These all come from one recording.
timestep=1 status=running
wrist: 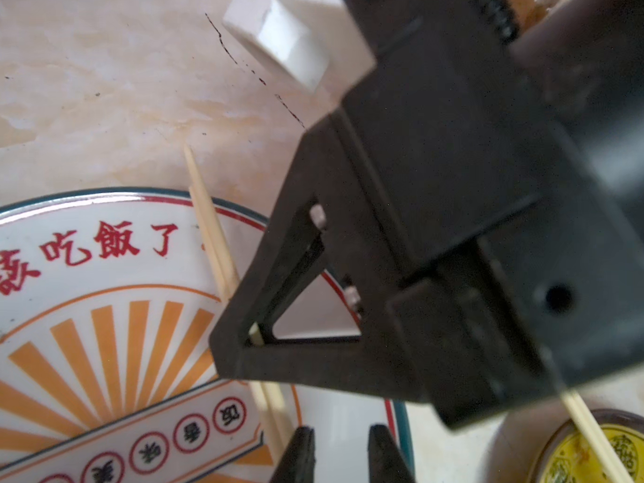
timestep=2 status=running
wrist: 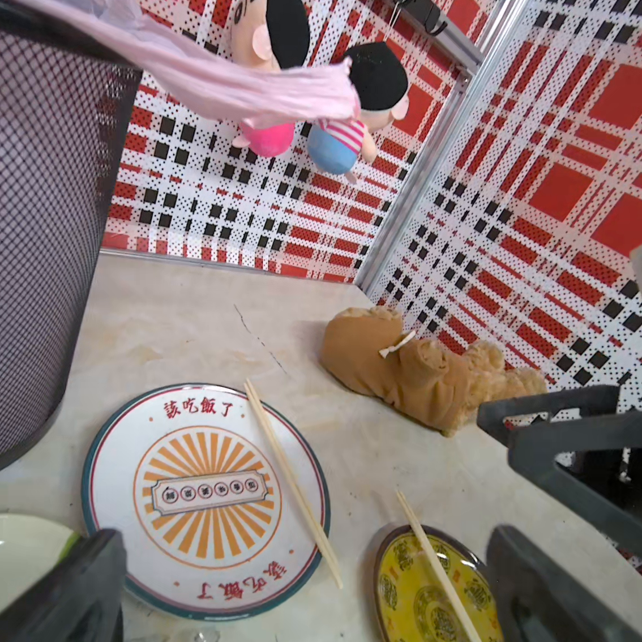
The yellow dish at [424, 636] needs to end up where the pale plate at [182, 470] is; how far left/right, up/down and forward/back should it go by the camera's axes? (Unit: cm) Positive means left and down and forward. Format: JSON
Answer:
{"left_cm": 20.0, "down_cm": -11.8, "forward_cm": 1.9}
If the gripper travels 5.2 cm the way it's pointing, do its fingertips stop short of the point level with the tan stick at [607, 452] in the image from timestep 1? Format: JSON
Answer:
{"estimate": false}
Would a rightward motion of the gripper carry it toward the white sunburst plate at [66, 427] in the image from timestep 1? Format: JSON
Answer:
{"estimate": false}
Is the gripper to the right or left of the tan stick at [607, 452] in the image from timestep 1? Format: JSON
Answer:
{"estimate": "left"}
